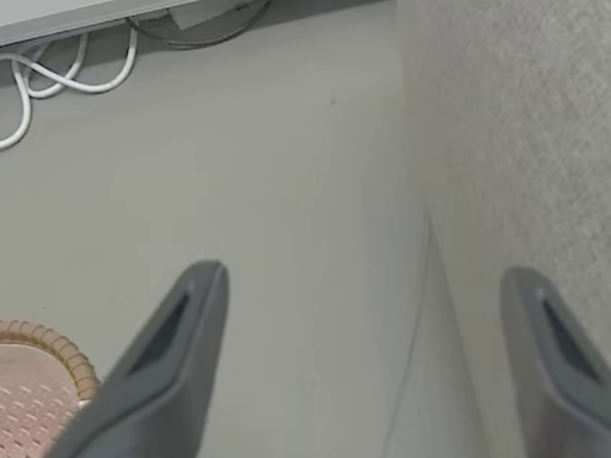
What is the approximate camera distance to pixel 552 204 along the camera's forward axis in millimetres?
174

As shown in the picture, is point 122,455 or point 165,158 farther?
point 165,158

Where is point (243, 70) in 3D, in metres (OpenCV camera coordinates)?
(-0.064, -0.163, 0.720)

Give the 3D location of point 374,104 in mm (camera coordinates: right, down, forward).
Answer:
(64, -118, 652)

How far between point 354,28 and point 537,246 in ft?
1.92

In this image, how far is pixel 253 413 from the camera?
48.1 centimetres

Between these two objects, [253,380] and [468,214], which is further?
[253,380]

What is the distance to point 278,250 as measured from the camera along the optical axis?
56.7 cm

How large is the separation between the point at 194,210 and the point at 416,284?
0.21 meters

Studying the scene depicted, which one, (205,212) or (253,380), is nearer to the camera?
(253,380)

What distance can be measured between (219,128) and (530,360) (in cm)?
61.0

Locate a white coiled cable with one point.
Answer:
(38, 87)

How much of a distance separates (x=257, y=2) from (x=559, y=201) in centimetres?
66.1

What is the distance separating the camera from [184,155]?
2.163 feet

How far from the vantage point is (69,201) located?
65.0cm

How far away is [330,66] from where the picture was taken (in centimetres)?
69.8

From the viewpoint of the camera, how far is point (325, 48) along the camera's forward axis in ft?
2.36

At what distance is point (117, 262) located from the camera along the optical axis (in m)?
0.59
